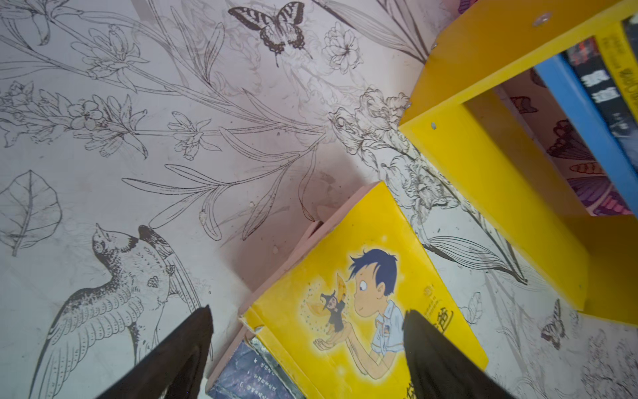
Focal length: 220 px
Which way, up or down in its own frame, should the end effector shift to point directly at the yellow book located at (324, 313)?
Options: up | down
down
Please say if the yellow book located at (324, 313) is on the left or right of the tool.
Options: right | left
right
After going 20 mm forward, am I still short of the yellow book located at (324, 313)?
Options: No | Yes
Yes
